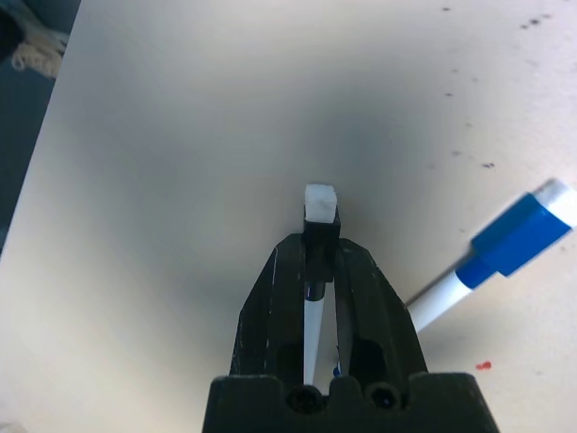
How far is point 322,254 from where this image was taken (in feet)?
0.41

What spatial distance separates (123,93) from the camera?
11.5 centimetres

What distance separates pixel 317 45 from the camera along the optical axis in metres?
0.10

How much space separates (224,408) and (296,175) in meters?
0.08

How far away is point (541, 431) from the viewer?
0.561 feet

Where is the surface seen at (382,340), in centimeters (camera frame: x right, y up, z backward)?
(2.1, -2.8, -8.2)

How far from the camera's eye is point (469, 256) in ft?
0.42

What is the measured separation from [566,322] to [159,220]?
0.16m

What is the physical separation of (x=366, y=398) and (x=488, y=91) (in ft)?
0.28

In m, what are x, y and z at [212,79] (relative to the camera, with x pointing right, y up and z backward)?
(-0.023, 0.041, -0.109)

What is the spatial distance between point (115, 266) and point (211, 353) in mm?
61

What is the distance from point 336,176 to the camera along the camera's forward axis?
4.72 inches

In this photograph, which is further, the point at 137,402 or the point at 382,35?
the point at 137,402

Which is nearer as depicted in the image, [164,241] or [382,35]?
[382,35]

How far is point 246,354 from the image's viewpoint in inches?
3.11

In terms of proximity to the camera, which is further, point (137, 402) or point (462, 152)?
point (137, 402)

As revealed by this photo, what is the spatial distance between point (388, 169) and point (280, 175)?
34 mm

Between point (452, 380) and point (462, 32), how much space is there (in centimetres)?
8.4

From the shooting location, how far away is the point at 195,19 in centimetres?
10.1

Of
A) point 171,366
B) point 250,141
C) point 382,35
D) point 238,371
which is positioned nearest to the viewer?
point 238,371

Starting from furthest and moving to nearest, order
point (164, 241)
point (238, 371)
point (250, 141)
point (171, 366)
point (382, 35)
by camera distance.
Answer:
1. point (171, 366)
2. point (164, 241)
3. point (250, 141)
4. point (382, 35)
5. point (238, 371)

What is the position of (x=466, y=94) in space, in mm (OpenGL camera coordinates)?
(49, 34, -102)

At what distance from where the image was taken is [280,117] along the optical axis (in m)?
0.11
